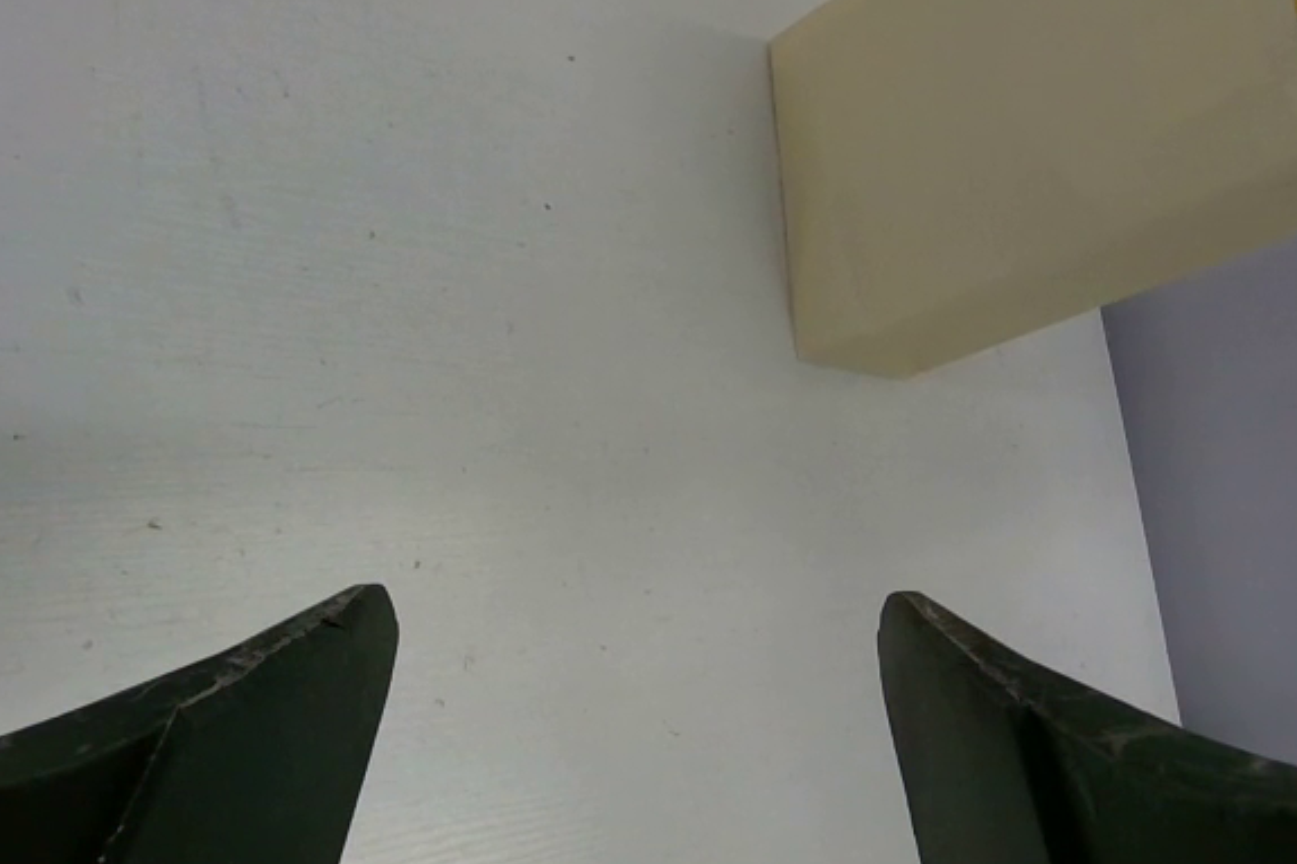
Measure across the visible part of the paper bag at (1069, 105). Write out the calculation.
True size ≈ 25.1 cm
Opposite edges: (786, 209), (1296, 23)
Size in pixels = √((1296 − 786)² + (209 − 23)²) = 543 px
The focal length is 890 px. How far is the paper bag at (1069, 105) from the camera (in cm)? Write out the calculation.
Depth = focal length × true size / size in pixels = 890 × 25.1 / 543 = 41.1 cm
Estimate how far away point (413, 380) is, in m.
0.367
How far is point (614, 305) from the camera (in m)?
0.440
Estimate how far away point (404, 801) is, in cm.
33.5
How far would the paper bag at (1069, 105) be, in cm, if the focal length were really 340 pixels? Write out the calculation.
Depth = focal length × true size / size in pixels = 340 × 25.1 / 543 = 15.7 cm
